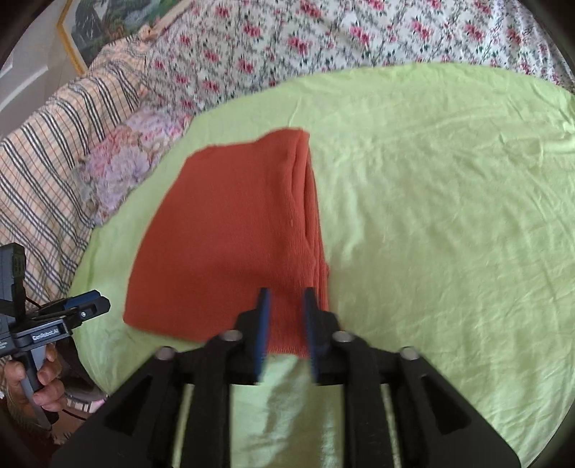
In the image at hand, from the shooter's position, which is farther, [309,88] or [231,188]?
[309,88]

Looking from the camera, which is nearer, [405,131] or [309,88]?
[405,131]

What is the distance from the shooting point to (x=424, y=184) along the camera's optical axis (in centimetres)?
18.9

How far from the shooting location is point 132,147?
0.52 metres

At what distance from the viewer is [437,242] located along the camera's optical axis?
0.477 feet

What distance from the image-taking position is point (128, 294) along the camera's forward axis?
0.729 ft

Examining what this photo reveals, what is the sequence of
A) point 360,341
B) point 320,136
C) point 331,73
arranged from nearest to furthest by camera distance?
point 360,341 → point 320,136 → point 331,73

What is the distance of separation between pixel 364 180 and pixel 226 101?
51.2 centimetres

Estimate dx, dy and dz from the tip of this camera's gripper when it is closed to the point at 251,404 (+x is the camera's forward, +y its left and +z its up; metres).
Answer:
(0.004, 0.027, -0.083)

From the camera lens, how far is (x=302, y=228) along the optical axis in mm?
178

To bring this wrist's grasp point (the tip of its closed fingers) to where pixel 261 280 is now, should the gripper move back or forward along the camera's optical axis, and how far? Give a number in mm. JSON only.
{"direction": "forward", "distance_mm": 36}

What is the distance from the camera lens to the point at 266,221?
0.631 ft

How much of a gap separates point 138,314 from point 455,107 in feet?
1.71

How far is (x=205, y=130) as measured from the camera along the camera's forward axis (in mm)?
501

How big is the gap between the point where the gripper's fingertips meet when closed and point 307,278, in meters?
0.03

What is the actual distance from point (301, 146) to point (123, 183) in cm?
57.1

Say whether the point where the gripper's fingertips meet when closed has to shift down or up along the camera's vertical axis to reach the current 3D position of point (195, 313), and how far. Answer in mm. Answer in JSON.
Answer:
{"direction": "down", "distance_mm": 25}

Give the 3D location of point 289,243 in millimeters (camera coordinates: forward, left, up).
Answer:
(169, -2, 0)

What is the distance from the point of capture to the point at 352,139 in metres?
0.29

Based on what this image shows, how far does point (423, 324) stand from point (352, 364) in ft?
0.28

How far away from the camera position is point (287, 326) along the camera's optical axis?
0.14 m

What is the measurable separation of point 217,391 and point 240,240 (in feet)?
0.48

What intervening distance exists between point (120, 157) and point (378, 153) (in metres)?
0.68

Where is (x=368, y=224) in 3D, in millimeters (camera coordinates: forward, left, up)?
(196, -75, 17)

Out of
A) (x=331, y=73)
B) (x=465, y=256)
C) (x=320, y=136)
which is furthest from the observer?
(x=331, y=73)

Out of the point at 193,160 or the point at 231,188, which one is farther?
the point at 193,160

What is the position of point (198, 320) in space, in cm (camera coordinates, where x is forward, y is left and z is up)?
(17.3, 7.5, -6.6)
